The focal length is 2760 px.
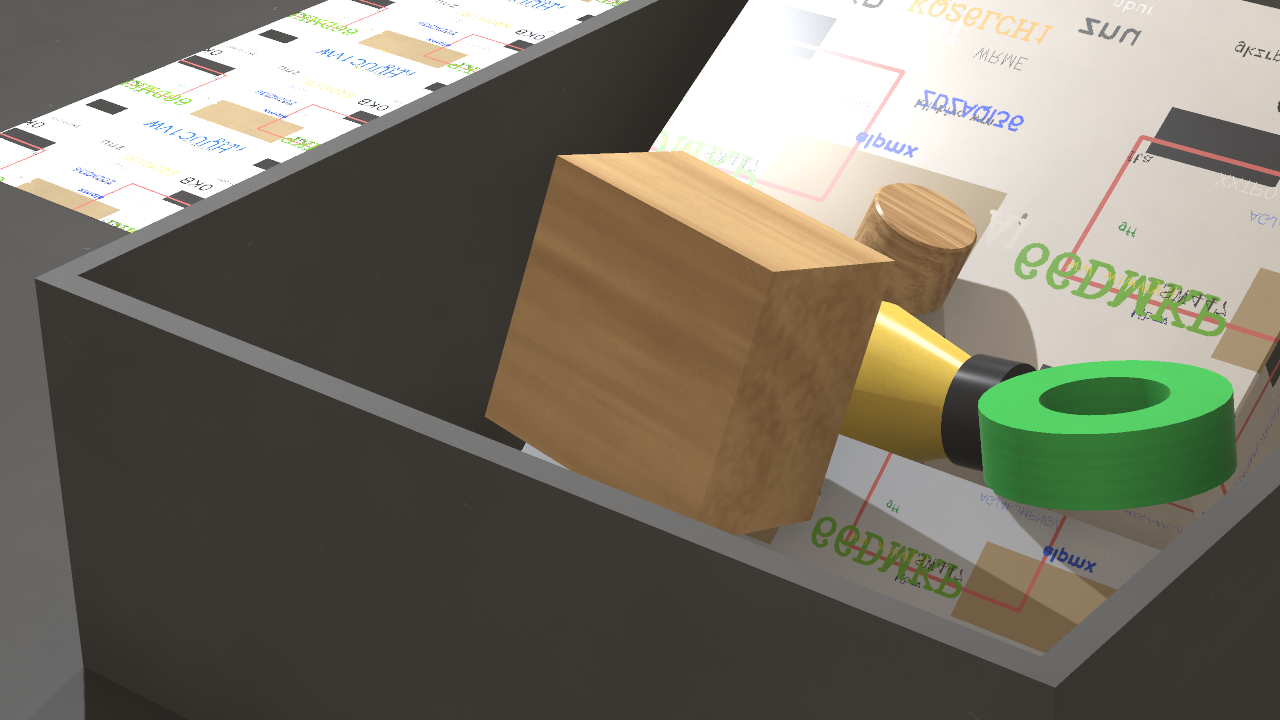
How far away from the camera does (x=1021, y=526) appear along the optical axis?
0.667 meters

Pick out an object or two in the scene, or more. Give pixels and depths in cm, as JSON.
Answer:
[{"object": "block", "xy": [687, 338], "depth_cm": 65.1}]

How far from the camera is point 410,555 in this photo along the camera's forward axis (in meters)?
0.655

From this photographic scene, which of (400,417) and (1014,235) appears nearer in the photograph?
(400,417)

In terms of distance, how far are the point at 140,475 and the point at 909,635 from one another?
238 mm

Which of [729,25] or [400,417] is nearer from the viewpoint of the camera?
[400,417]

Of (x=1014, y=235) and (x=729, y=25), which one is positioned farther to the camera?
(x=729, y=25)

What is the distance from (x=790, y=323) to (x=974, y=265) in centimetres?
15.9

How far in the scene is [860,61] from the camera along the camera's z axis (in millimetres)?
851

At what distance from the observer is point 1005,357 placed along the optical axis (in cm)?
77.2

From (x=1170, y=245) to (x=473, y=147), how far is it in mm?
207

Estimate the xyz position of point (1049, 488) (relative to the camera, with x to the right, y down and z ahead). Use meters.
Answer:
(0.097, 0.031, 0.657)

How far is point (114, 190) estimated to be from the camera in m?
1.041

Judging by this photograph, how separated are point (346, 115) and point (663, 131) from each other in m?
0.271

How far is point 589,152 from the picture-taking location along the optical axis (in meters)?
0.872

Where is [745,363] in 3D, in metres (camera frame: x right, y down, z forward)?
(0.024, 0.001, 0.641)

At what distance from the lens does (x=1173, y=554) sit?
0.587 m

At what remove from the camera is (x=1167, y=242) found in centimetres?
77.5
